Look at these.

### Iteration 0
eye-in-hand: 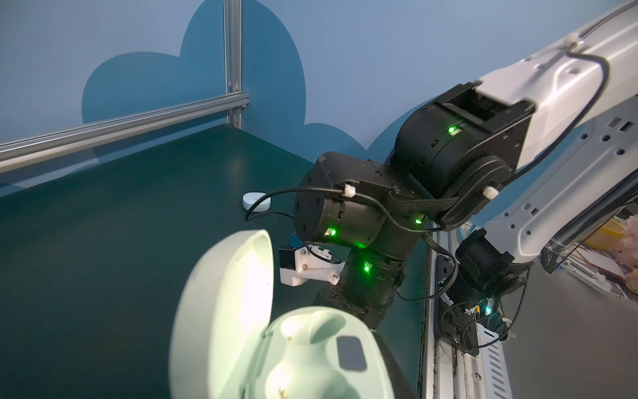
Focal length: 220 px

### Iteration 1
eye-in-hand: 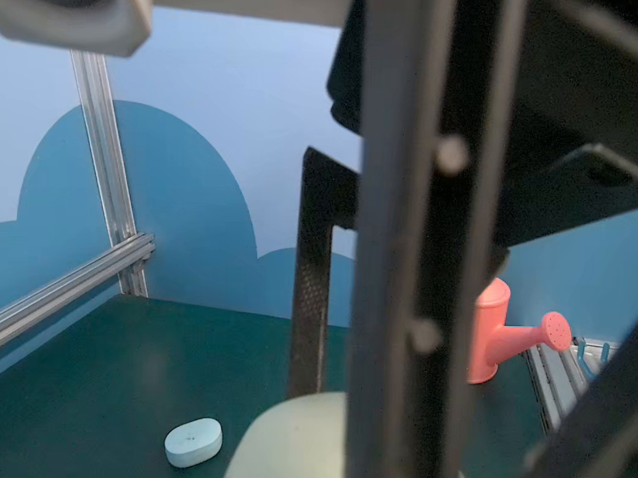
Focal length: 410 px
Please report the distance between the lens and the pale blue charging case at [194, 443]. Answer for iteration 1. Roughly 429 millimeters from the viewpoint.
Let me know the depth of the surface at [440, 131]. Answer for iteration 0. Around 174 millimeters.
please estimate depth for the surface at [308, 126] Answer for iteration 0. Maybe 670 millimeters.
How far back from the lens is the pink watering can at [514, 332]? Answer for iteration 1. That's 488 millimeters.
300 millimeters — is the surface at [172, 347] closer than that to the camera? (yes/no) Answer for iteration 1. no
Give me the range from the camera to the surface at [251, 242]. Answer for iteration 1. 689 millimeters, roughly.
